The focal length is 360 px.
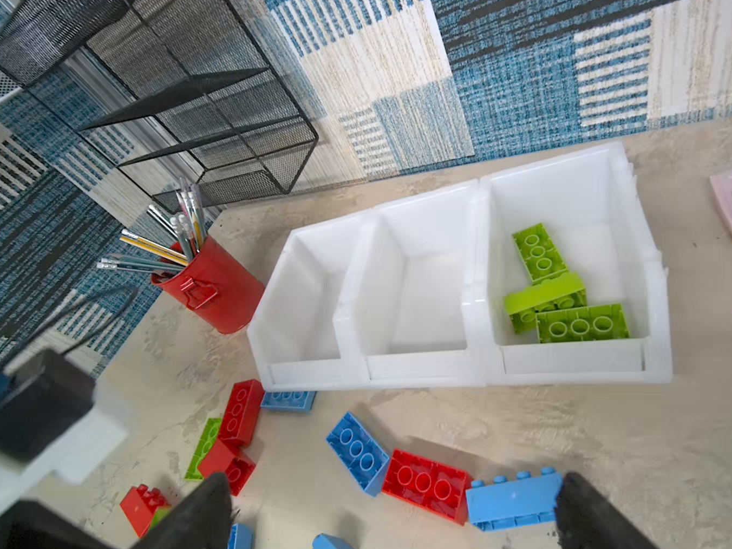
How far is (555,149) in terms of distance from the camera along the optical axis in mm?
436

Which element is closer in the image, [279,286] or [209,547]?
[209,547]

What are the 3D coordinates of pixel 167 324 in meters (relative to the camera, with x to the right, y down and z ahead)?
(-0.340, 0.082, 0.661)

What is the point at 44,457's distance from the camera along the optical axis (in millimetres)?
154

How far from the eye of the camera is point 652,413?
0.773 feet

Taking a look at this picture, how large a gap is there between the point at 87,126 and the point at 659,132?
2.608 ft

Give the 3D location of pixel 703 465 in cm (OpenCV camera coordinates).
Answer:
(21.1, 11.1, 20.7)

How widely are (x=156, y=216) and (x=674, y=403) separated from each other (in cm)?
60.7

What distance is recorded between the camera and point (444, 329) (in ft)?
1.183

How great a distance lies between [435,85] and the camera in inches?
19.28

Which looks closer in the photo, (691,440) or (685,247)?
(691,440)

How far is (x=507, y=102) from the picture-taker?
46.5 cm

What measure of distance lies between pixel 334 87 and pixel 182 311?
0.434 metres

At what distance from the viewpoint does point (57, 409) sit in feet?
0.503

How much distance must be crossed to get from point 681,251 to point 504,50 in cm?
28.4

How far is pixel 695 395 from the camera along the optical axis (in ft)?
0.751

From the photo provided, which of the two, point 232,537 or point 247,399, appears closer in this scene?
point 232,537
